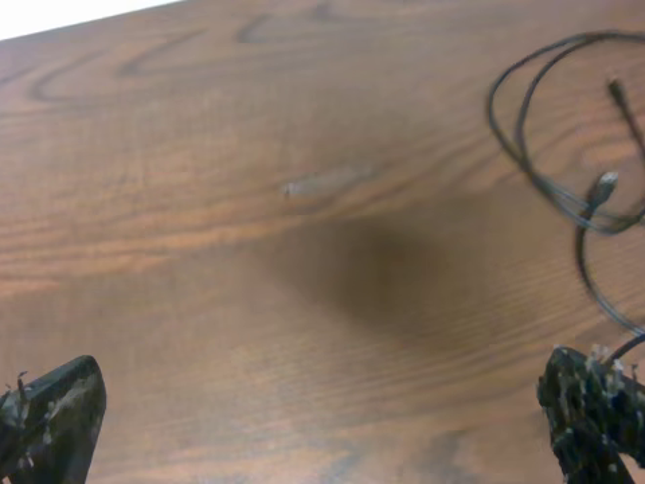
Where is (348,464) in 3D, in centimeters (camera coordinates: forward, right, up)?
(29.9, 1.8, -15.3)

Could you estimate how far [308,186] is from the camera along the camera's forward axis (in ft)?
1.306

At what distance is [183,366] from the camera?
335 millimetres

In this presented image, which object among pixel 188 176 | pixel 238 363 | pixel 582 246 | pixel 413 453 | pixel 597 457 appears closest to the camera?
pixel 597 457

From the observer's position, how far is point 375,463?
0.299 meters

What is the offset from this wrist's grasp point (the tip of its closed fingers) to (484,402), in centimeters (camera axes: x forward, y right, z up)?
(21.6, 11.7, -7.9)

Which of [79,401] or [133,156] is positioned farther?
[133,156]

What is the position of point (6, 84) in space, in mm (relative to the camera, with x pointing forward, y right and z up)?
(483, -361, 180)

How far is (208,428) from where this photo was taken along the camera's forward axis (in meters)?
0.314

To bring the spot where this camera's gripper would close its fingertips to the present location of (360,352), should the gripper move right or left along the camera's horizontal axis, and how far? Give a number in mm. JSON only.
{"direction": "right", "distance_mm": 31}

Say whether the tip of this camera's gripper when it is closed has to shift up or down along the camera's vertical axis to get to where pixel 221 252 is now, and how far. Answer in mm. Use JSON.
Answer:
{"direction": "up", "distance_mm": 26}

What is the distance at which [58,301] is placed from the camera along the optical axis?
365mm

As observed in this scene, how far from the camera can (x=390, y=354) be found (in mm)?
329

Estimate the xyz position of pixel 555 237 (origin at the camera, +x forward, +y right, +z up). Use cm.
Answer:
(36.1, 19.1, 0.4)

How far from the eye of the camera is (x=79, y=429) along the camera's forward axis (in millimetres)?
84

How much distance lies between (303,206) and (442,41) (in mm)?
247

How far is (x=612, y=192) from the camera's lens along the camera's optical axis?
37.5cm

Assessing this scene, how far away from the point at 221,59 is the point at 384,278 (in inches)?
12.09

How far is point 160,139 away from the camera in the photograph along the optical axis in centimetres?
43.4

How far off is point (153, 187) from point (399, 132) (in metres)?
0.239

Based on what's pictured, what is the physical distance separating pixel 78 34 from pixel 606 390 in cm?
61.7

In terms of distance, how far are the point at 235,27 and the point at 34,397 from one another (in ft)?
1.665

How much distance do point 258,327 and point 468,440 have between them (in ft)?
0.562

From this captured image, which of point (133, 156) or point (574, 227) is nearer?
point (574, 227)

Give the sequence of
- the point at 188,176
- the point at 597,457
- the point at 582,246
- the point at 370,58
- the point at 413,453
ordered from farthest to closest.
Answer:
the point at 370,58 > the point at 188,176 > the point at 582,246 > the point at 413,453 > the point at 597,457

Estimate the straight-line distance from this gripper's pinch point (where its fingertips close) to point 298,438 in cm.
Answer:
23.8
